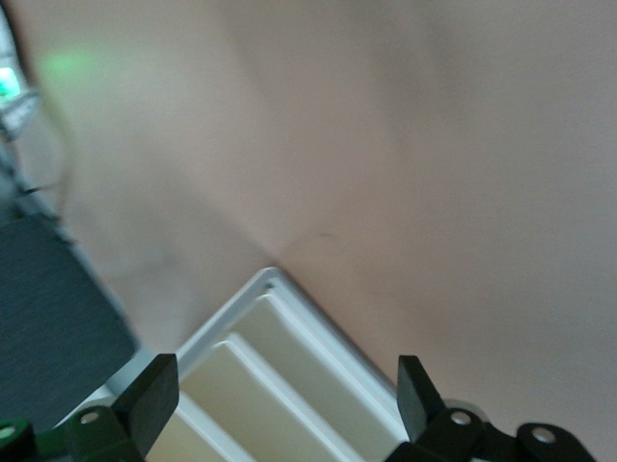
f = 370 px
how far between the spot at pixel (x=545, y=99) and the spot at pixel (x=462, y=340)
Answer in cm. roughly 20.1 cm
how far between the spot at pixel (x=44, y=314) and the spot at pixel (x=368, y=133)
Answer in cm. roughly 265.0 cm
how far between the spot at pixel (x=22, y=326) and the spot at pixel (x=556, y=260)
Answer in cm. roughly 271.1 cm
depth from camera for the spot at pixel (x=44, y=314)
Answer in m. roughly 2.253 m
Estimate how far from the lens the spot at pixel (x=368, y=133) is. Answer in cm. roughly 26.7 cm
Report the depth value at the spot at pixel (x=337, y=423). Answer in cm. roughly 36.5 cm
